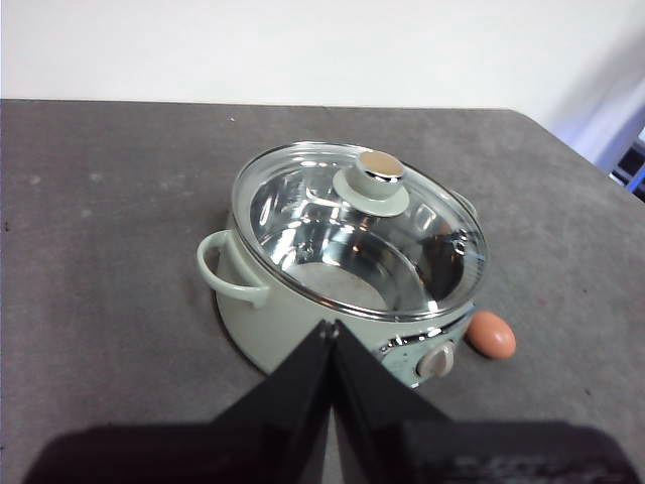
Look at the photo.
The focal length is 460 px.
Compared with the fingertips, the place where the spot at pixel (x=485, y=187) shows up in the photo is higher.
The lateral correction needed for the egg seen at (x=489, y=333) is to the right.
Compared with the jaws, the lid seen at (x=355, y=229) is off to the right.
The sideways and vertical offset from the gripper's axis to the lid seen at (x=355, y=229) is 0.030 m right and 0.101 m down.
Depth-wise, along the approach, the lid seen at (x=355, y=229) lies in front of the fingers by 0.391 m.
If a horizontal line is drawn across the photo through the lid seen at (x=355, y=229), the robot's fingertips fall below it.
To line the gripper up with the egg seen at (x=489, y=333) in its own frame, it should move 0.174 m right and 0.197 m down.
